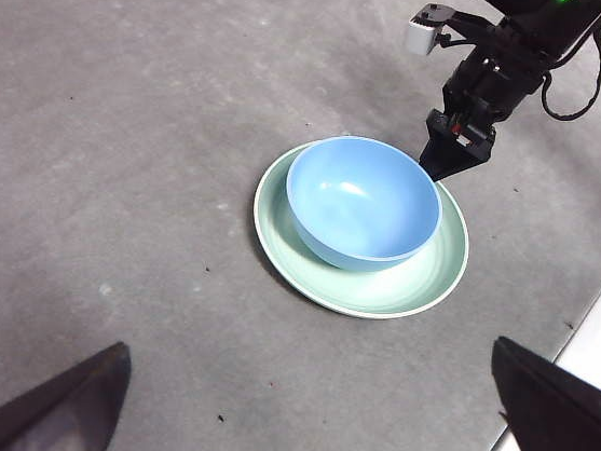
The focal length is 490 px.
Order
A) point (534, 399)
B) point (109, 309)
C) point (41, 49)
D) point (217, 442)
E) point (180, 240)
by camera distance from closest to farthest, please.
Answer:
point (534, 399) → point (217, 442) → point (109, 309) → point (180, 240) → point (41, 49)

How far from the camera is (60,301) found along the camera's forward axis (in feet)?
1.234

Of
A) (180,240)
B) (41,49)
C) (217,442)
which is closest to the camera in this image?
(217,442)

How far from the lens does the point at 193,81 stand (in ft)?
1.808

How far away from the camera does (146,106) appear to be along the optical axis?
51.5 cm

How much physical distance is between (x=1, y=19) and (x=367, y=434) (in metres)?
0.573

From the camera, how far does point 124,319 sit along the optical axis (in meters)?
0.375

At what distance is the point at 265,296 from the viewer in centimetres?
40.7

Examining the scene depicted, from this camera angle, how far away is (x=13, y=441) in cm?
8.2

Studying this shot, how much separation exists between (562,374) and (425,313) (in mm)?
337

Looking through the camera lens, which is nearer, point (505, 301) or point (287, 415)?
point (287, 415)

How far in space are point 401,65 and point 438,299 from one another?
354 millimetres

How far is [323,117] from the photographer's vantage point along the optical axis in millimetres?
555

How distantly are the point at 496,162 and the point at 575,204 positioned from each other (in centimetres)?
9.6

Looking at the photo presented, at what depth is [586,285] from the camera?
1.550ft

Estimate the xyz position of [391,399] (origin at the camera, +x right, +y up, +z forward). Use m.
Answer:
(0.070, -0.134, 0.373)

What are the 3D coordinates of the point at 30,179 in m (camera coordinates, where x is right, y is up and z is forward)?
(-0.235, 0.040, 0.438)

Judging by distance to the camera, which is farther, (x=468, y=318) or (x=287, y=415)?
(x=468, y=318)

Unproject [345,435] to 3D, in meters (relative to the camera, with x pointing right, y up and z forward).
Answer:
(0.033, -0.152, 0.352)

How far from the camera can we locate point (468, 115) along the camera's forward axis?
435 mm

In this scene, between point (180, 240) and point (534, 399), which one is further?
point (180, 240)

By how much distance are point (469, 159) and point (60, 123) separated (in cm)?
39.1

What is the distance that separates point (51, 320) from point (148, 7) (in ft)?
1.384
